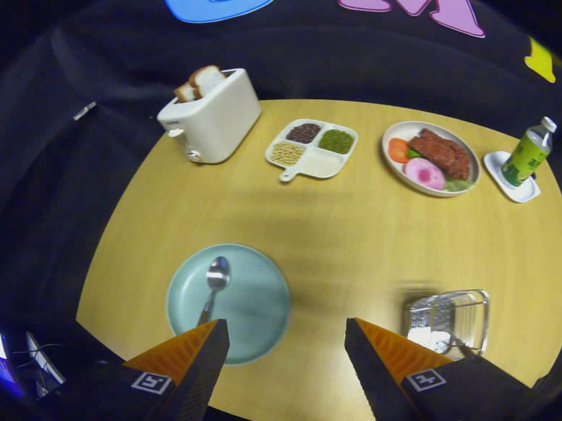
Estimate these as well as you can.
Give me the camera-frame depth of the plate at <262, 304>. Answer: About 31.6 cm from the camera.
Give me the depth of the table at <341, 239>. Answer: About 35.6 cm from the camera.
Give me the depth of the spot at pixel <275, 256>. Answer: About 36.4 cm from the camera.
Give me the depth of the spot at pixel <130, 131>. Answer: About 77.8 cm from the camera.
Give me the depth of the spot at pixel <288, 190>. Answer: About 42.9 cm from the camera.
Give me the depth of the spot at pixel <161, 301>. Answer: About 35.5 cm from the camera.
